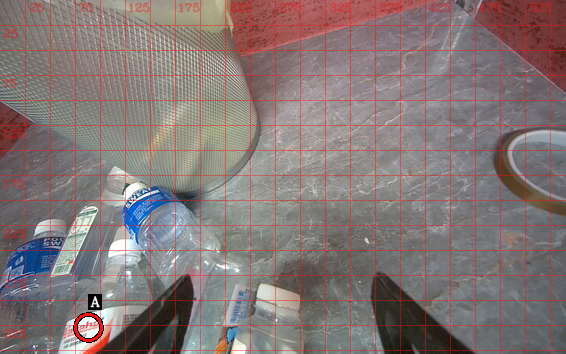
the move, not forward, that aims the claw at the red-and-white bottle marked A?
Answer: 17.0 centimetres left and 11.0 centimetres down in the end effector's frame.
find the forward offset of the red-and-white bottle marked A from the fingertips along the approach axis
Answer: 4.1 centimetres from the fingertips.
